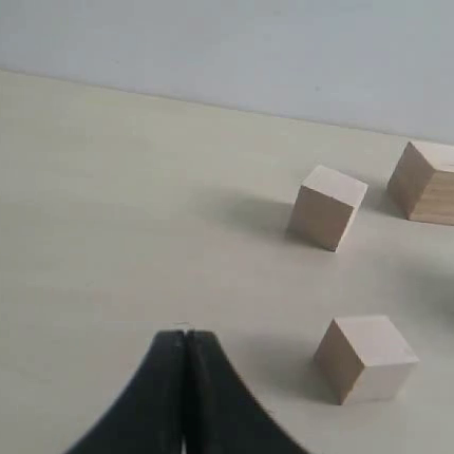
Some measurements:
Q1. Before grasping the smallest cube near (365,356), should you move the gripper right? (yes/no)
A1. yes

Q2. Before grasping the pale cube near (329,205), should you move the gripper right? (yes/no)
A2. yes

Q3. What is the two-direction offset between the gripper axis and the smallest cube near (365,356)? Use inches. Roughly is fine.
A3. right 4in and down 4in

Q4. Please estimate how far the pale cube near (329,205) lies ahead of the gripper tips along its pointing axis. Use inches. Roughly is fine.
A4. approx. 12in

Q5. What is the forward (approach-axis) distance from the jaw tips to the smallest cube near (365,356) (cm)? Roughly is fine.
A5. approx. 16cm

